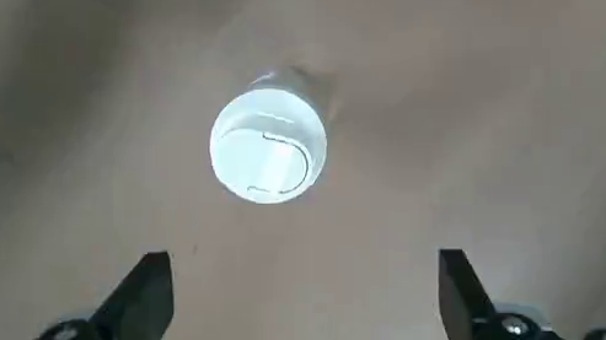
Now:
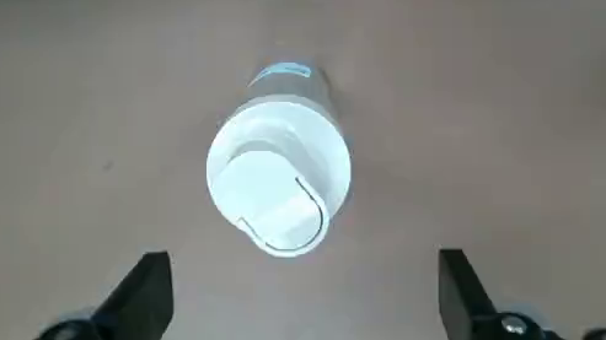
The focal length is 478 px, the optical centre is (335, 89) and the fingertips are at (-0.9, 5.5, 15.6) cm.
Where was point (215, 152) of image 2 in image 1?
[212, 147]
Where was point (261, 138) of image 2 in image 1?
[234, 126]
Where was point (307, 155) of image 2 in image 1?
[276, 120]
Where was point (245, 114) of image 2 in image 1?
[221, 116]
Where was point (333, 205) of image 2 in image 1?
[312, 142]
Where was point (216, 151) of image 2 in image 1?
[212, 146]
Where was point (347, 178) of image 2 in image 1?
[321, 121]
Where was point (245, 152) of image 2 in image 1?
[225, 135]
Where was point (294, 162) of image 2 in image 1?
[262, 127]
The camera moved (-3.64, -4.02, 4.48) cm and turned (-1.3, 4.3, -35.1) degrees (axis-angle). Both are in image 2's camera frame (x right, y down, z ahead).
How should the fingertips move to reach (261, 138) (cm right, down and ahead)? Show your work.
In image 1: (234, 126)
Lens distortion: small
Corrected for the turn = (234, 126) rotated by (1.3, -4.3, 35.1) degrees = (198, 40)
Parallax in y = 40 - 138 = -98 px
Pixels from centre = 40 - 89 = -49 px
Depth = (focal length * move down - pixels from centre * move ahead) / parallax = (478 * (-4.02) - (-49) * 4.48) / (-98) = (-1921.56 - (-219.52)) / (-98) = -1702.04 / (-98) = 17.4 cm
Right of the camera = (x - centre x) * depth / focal length = (261 - 335) * 17.4 / 478 = -2.7 cm
Down from the camera = (y - centre y) * depth / focal length = (138 - 89) * 17.4 / 478 = 1.8 cm
Offset = (right, down, depth) - fingertips = (-2.7, 1.8, 17.4) - (-0.9, 5.5, 15.6) = (-1.8, -3.7, 1.8) cm
If I closed now, would that point be between the fingertips? no
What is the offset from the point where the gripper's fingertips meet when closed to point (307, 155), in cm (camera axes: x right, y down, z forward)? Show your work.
In image 1: (276, 120)
Lens distortion: small
Corrected for the turn = (276, 120) rotated by (1.3, -4.3, 35.1) degrees = (237, 59)
Parallax in y = 59 - 155 = -96 px
Pixels from centre = 59 - 89 = -30 px
Depth = (focal length * move down - pixels from centre * move ahead) / parallax = (478 * (-4.02) - (-30) * 4.48) / (-96) = (-1921.56 - (-134.4)) / (-96) = -1787.16 / (-96) = 18.6 cm
Right of the camera = (x - centre x) * depth / focal length = (307 - 335) * 18.6 / 478 = -1.1 cm
Down from the camera = (y - centre y) * depth / focal length = (155 - 89) * 18.6 / 478 = 2.6 cm
Offset = (right, down, depth) - fingertips = (-1.1, 2.6, 18.6) - (-0.9, 5.5, 15.6) = (-0.2, -2.9, 3.0) cm
If I closed now, would that point be between the fingertips? no
